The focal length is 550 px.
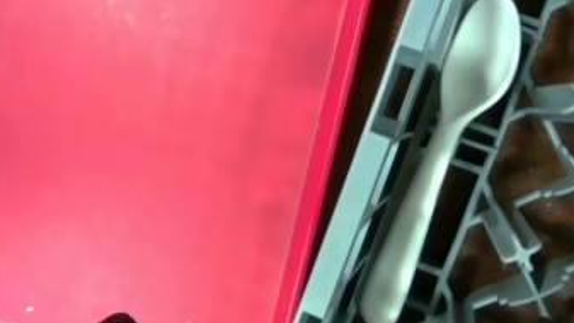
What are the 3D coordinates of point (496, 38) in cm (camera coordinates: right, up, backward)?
(8.7, 5.1, -22.0)

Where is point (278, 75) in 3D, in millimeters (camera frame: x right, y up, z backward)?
(-4, 45, -285)

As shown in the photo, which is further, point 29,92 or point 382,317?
point 29,92

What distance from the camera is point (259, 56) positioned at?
0.941 feet

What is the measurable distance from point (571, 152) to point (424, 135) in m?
0.070

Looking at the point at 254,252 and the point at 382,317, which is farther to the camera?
the point at 254,252

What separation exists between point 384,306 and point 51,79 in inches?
8.72

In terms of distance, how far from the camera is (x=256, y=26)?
28.6 centimetres

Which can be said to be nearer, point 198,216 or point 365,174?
point 365,174

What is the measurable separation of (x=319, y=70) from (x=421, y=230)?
0.096 metres

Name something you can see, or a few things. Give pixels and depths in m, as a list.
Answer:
- white spoon [445, 158]: 0.232 m

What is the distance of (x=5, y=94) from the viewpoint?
331mm

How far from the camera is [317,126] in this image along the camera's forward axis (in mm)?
282

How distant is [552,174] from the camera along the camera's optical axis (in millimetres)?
254

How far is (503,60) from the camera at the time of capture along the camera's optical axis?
0.717 ft

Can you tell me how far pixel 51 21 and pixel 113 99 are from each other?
5.8cm

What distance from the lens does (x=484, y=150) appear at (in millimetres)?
248

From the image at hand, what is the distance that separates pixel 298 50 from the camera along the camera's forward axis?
281 millimetres
